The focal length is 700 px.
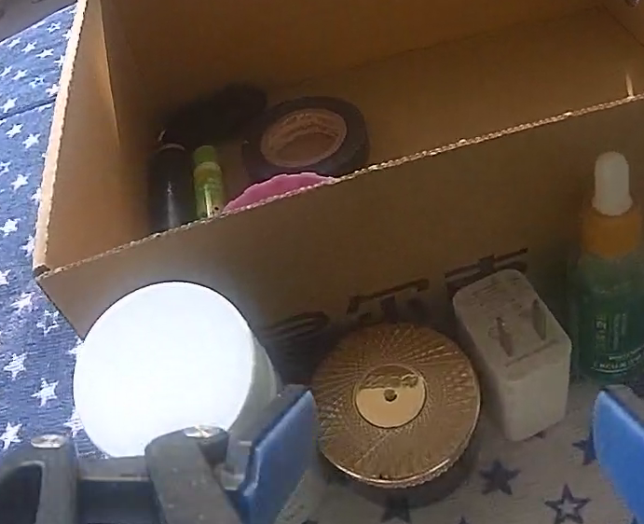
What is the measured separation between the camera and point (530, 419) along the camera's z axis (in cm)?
24.3

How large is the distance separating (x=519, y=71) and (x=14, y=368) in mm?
331

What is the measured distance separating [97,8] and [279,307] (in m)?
0.207

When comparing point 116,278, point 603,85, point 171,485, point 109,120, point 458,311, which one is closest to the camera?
point 171,485

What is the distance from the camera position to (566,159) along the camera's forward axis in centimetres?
21.0

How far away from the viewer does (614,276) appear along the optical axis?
0.724 ft

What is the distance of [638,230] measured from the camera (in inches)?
8.46

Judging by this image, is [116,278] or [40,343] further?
[40,343]

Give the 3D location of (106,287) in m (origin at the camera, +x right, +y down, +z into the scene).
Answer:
(-0.068, 0.008, 0.211)

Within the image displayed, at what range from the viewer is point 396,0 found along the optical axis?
40.4 centimetres

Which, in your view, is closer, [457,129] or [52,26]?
[457,129]

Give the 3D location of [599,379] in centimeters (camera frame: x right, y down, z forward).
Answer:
(10.7, 4.7, 25.5)

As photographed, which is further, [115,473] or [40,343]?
[40,343]

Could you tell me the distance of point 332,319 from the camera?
24.9 centimetres

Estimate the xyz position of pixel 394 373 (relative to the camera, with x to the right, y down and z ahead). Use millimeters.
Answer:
(24, 38, 234)

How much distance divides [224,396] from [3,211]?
1.013 feet

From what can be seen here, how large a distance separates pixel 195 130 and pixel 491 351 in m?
0.247

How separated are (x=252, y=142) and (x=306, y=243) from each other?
0.177 meters

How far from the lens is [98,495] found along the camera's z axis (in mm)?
93

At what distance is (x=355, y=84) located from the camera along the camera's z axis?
0.420 m

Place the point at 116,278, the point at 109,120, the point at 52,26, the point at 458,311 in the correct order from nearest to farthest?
the point at 116,278, the point at 458,311, the point at 109,120, the point at 52,26

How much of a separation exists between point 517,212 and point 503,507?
10.9cm

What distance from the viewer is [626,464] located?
106mm
